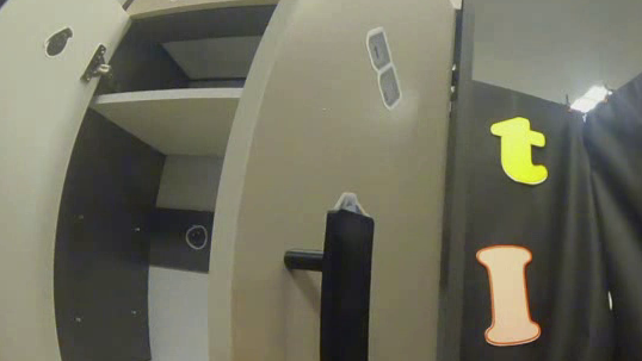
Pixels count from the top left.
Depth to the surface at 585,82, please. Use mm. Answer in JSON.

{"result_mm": 1146}

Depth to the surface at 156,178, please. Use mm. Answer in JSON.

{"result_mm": 651}

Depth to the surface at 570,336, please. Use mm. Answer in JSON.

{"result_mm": 780}

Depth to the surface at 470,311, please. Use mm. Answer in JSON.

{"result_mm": 821}

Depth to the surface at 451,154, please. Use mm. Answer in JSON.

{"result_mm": 355}

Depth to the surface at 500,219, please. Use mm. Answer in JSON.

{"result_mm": 935}

